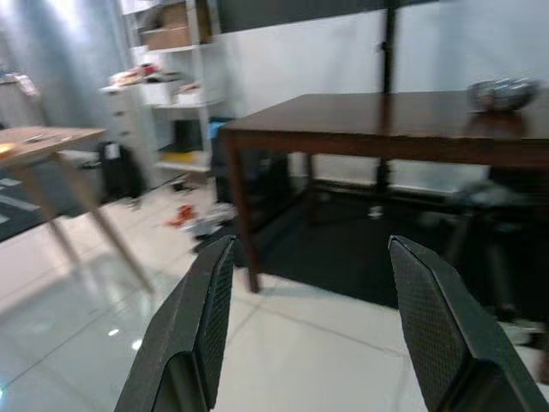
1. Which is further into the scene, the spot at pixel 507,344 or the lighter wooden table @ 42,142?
The lighter wooden table @ 42,142.
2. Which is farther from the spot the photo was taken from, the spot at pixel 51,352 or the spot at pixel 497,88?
The spot at pixel 51,352.
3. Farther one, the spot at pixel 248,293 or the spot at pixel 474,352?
The spot at pixel 248,293.
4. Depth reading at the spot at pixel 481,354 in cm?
6.5 centimetres.
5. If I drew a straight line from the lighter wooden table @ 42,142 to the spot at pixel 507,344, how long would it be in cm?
124.3 centimetres.
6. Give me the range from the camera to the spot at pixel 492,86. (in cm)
89.1 centimetres.
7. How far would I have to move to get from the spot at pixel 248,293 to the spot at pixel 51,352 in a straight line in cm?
64.9 centimetres.
